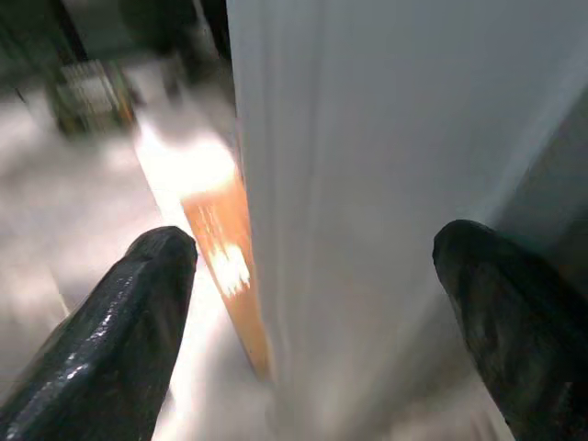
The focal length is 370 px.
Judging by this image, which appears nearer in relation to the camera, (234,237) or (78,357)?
(78,357)

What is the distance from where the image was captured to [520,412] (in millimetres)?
69

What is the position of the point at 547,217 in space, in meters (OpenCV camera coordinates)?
(0.057, 0.000, 0.082)

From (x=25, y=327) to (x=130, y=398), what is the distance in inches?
40.24

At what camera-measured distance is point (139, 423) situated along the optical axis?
0.218ft

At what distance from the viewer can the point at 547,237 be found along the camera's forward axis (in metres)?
0.082

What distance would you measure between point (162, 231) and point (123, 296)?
2.7cm

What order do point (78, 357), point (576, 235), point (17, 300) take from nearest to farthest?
1. point (78, 357)
2. point (576, 235)
3. point (17, 300)

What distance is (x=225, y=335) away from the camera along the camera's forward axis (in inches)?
34.38

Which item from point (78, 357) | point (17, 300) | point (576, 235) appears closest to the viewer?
point (78, 357)

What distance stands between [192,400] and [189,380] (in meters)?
0.040

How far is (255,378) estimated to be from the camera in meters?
0.835

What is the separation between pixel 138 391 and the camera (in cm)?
6.5

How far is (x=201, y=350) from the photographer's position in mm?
860

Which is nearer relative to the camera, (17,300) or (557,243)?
(557,243)

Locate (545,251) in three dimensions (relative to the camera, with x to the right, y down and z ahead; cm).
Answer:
(5.6, 0.7, 8.2)

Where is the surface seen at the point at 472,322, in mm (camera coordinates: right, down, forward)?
(41, 23, 83)

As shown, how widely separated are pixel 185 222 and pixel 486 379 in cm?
100.1

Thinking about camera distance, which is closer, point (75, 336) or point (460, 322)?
point (75, 336)

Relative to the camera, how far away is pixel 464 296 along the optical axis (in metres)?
0.086

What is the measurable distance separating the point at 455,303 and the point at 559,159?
0.130 ft

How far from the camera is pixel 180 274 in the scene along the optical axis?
0.280 ft
